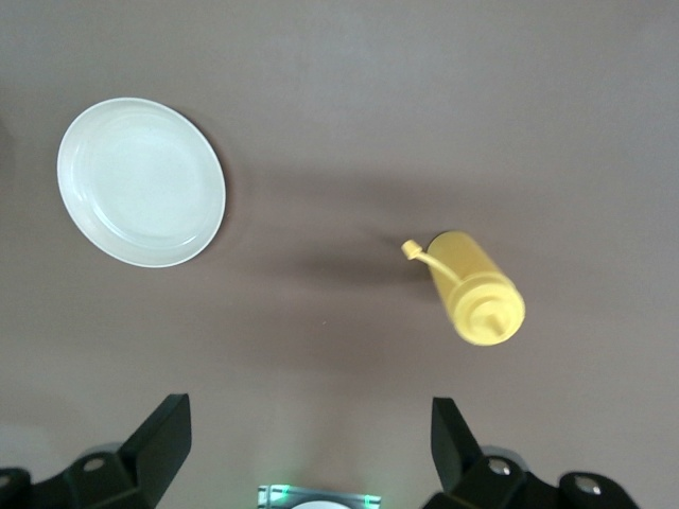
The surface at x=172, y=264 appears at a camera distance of 511mm.
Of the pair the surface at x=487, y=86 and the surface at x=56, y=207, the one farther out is the surface at x=56, y=207.
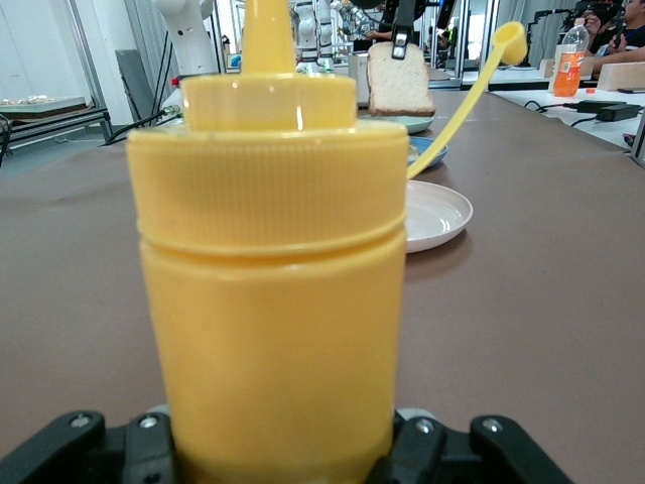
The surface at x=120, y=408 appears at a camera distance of 242mm.
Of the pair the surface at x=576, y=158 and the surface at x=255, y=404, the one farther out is the surface at x=576, y=158.
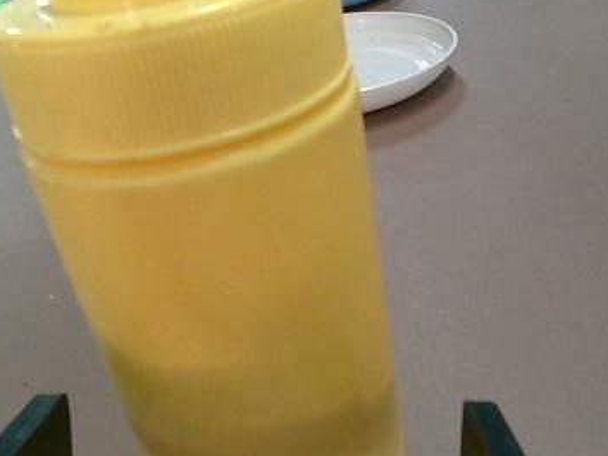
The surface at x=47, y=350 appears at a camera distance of 296mm.
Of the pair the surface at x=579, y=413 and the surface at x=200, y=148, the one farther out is the surface at x=579, y=413.
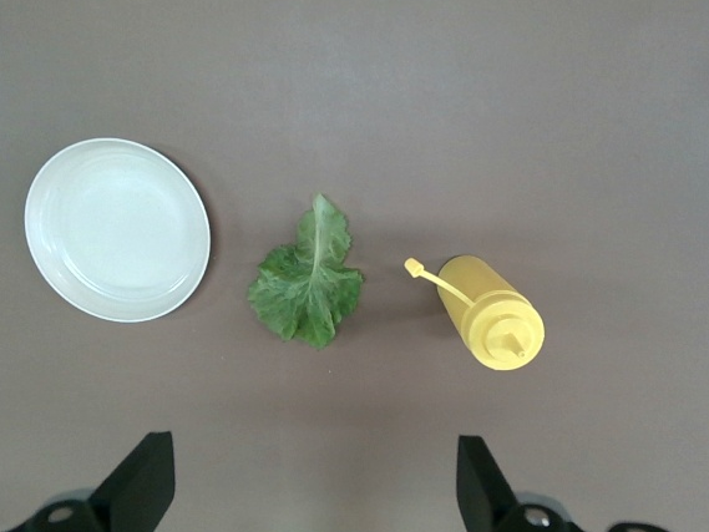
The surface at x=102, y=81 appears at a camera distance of 498mm.
